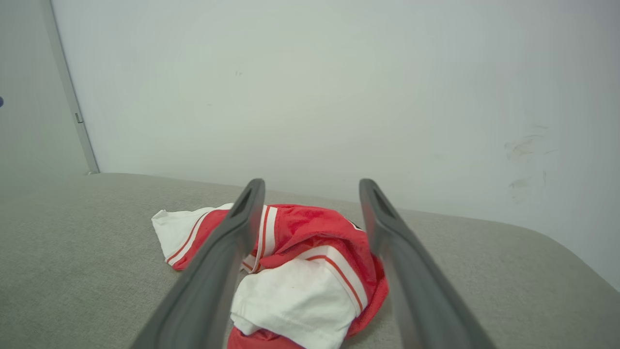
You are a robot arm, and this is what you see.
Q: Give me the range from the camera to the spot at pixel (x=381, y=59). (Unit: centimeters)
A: Around 55.3 centimeters.
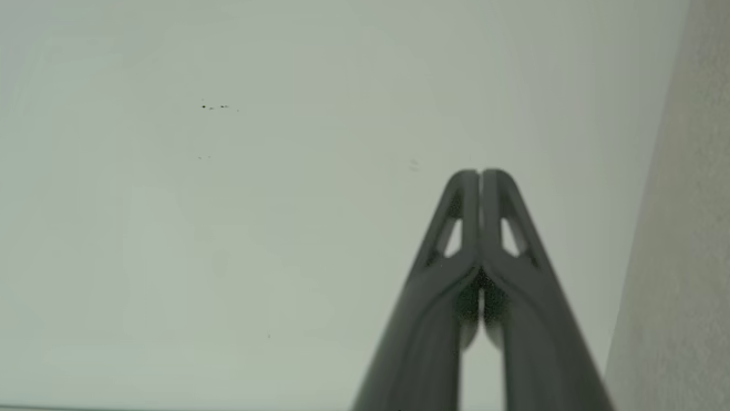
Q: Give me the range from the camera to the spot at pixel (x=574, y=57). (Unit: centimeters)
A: Around 56.8 centimeters.
